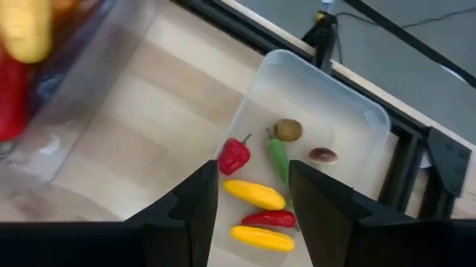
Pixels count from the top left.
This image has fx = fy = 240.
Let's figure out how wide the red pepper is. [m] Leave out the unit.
0.026
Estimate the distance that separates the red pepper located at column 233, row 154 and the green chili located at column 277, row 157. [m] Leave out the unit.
0.047
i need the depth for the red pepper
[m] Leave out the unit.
0.230
